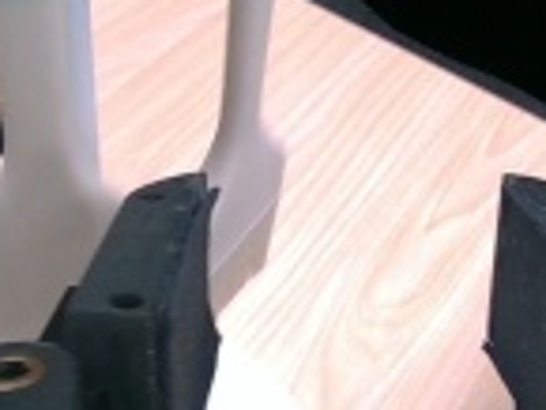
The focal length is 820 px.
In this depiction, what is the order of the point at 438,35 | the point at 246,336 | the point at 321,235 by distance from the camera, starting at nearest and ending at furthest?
the point at 246,336 → the point at 321,235 → the point at 438,35

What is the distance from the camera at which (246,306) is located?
444 mm

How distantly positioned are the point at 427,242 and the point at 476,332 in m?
0.07

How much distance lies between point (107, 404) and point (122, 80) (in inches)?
19.12

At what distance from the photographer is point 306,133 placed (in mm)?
537

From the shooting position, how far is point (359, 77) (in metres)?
0.58

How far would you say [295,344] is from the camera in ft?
1.42

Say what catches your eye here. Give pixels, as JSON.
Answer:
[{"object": "spatula", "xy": [39, 152]}]

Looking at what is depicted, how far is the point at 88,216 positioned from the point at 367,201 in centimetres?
36.0

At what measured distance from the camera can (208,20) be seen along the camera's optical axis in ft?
1.97

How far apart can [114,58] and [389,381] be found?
290 millimetres

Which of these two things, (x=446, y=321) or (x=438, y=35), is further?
(x=438, y=35)

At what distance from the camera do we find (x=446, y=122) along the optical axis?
56.1 centimetres

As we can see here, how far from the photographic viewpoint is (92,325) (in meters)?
0.08

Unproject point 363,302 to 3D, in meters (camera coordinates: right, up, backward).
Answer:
(0.051, -0.056, -0.457)

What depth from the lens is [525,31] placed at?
1.30 m

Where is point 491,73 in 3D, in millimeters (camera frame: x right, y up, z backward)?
(374, 224, -1391)
